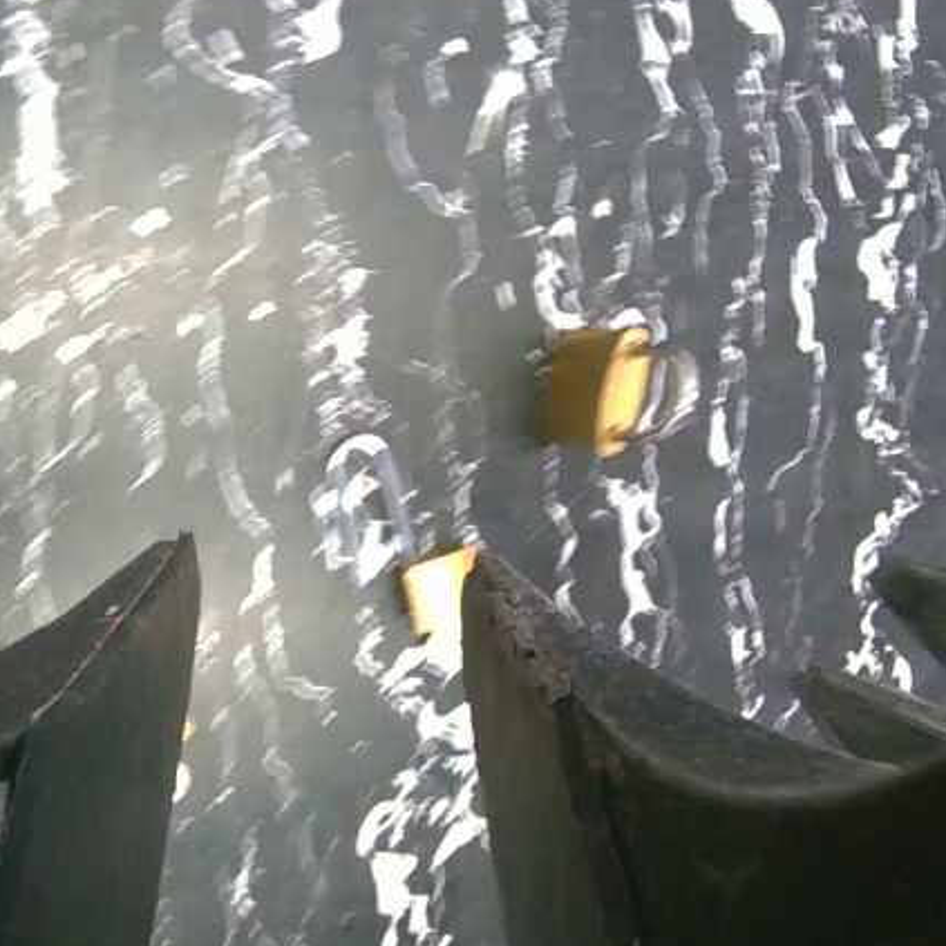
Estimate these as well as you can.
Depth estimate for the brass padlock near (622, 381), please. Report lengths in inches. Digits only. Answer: 14.3
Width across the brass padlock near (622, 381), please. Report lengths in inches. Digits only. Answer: 1.8
